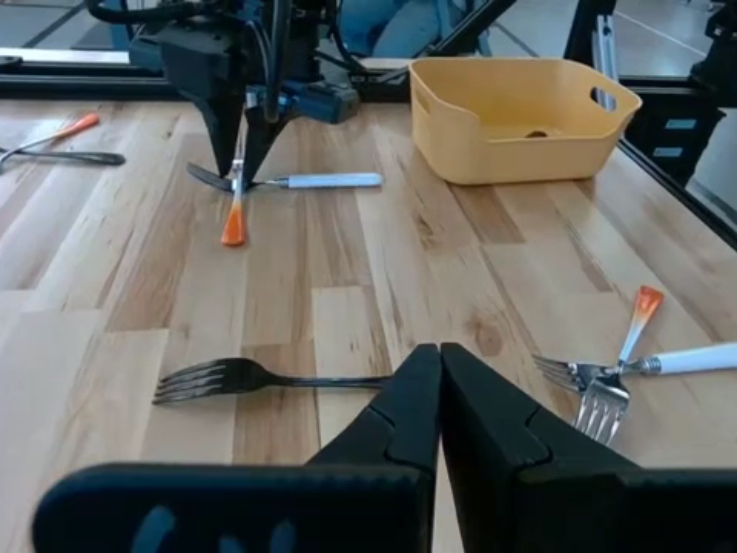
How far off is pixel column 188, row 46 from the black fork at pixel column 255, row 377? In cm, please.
around 21.9 centimetres
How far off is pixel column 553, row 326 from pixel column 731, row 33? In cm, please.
around 60.5 centimetres
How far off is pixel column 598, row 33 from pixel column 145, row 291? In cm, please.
around 58.1 centimetres
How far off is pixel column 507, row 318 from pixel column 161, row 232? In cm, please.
around 26.8 centimetres
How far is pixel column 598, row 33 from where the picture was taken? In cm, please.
around 58.7 centimetres
